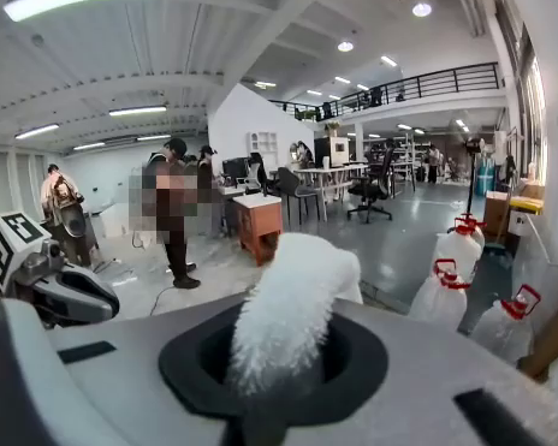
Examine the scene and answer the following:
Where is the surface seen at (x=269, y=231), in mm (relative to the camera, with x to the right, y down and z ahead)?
(-107, 102, 2169)

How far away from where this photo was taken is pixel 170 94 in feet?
9.914

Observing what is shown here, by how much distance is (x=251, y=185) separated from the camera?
13.442ft

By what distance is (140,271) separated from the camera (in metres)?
2.187

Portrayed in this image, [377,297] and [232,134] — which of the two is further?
[232,134]

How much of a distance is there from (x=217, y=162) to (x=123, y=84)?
3179mm

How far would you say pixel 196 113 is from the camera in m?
4.324

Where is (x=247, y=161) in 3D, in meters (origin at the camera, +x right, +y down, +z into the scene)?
(-0.809, -1.544, 4.367)

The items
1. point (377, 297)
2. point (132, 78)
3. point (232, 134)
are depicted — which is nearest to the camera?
point (377, 297)

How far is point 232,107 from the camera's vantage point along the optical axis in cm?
475.8

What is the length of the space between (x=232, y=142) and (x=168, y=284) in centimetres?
448.7

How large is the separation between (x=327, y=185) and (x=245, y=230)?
4.968 ft

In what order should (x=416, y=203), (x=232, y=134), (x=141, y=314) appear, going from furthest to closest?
(x=232, y=134) > (x=416, y=203) > (x=141, y=314)

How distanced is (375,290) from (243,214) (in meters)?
1.638

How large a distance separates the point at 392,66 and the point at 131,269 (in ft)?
29.595

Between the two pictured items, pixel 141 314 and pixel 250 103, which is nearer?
pixel 141 314

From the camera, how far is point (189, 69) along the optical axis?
2.177m

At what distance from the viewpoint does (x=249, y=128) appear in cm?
528.2

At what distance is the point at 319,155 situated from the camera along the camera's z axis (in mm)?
2722

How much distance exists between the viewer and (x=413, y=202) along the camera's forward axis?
3.130 meters

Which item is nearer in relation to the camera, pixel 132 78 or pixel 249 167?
pixel 132 78

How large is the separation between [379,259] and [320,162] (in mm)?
1750

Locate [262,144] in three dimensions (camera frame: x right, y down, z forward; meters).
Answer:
(-0.545, -2.617, 5.709)
